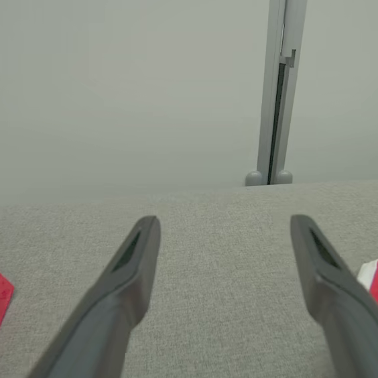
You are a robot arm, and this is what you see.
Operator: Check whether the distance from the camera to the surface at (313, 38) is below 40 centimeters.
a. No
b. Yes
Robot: a
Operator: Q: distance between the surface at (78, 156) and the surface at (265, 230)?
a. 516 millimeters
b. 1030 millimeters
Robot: a
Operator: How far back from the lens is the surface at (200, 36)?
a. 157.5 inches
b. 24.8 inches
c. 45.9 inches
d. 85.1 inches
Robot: b
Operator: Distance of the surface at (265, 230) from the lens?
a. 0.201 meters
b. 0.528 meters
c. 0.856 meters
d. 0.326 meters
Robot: d
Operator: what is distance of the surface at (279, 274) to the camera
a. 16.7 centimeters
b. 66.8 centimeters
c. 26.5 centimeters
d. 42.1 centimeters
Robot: c
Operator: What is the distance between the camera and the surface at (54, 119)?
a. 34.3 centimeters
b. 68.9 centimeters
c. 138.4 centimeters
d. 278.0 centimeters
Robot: b
